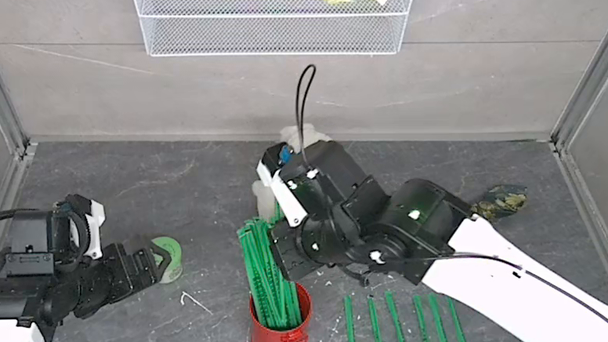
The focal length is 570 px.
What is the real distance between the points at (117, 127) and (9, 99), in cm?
22.3
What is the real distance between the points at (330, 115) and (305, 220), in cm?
63.6
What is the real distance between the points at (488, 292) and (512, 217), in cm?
68.9
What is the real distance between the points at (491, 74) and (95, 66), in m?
0.795
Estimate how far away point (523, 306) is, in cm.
45.9
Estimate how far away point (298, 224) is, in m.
0.638
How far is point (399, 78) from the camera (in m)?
1.157
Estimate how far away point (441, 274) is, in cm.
48.4
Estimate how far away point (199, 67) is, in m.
1.132
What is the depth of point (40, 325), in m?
0.534
